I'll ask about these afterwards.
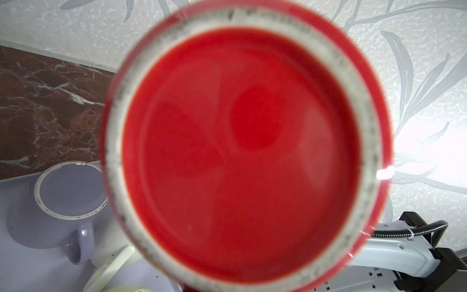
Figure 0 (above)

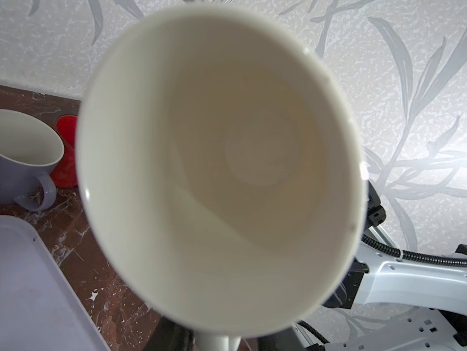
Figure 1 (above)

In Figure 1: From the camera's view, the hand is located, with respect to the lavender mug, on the right.
